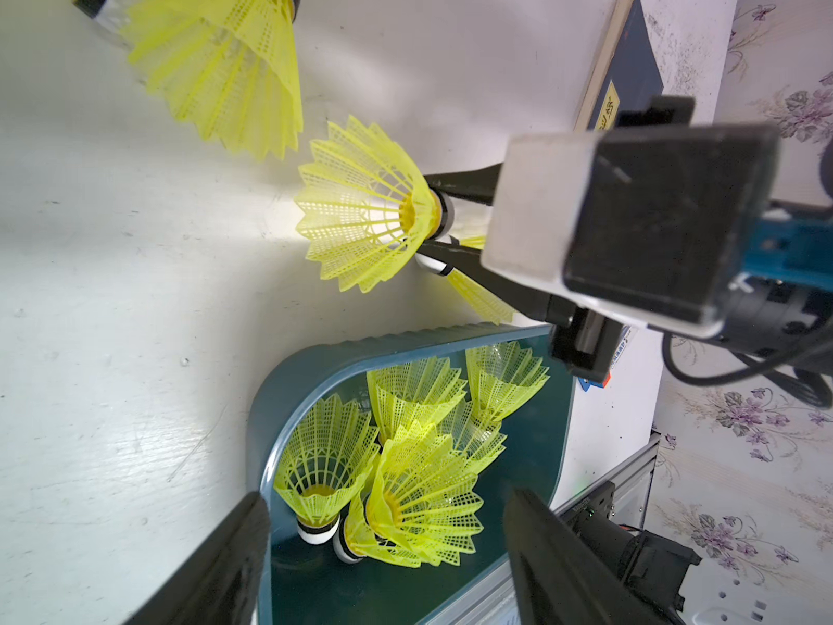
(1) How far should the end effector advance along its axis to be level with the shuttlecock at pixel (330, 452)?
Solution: 3.3 in
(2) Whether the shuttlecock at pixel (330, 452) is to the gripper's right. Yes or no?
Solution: no
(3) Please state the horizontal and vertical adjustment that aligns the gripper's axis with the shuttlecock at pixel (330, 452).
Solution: left: 1.4 in, down: 2.9 in
